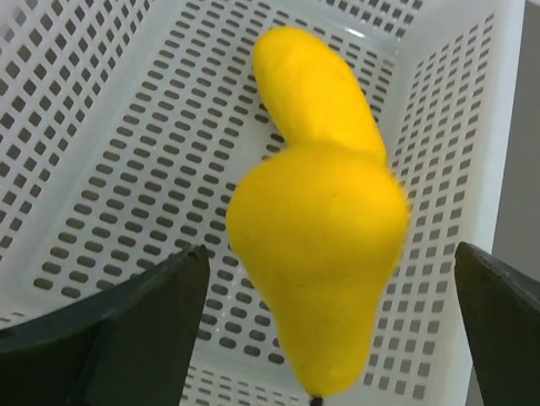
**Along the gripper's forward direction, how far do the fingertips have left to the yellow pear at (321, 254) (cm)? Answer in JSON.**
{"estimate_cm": 3.0}

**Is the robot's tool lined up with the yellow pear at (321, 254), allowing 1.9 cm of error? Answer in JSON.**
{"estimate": false}

